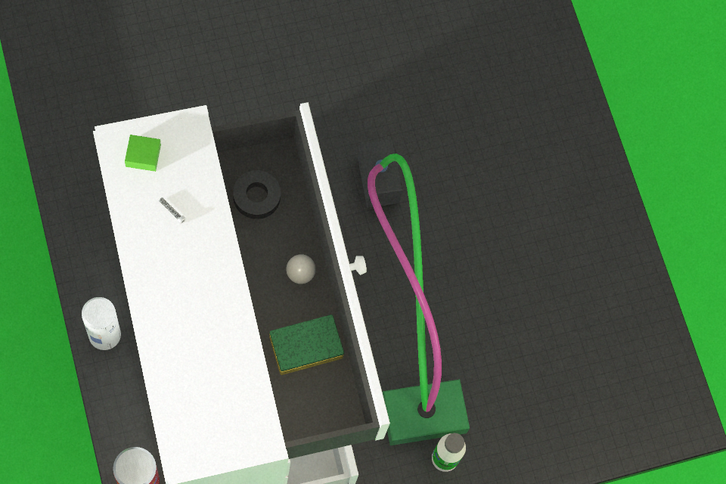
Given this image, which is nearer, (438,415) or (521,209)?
(438,415)

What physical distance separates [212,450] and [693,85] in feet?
6.127

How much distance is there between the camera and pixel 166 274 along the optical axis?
2.160 meters

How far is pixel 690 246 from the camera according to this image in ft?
11.268

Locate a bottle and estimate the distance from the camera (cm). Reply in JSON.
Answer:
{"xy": [448, 452], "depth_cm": 248.4}

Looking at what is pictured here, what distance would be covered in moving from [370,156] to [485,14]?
386 mm

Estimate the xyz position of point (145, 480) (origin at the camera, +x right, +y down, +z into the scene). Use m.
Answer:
(-0.335, 0.367, 2.418)

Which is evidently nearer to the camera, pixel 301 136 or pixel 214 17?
pixel 301 136

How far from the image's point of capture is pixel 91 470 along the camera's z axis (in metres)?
3.175

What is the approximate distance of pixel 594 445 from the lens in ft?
8.582

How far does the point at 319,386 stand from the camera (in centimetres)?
224.0

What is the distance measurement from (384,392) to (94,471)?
0.860 metres

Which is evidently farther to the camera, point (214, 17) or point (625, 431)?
point (214, 17)

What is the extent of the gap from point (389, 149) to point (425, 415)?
18.28 inches

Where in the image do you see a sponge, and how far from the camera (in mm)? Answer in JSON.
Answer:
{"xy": [306, 344], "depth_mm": 2232}

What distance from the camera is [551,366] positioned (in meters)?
2.655

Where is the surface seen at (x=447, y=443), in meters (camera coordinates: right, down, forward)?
(0.133, 0.317, 2.471)

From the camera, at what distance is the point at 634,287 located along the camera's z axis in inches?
106.82

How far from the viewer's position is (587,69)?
284.5cm
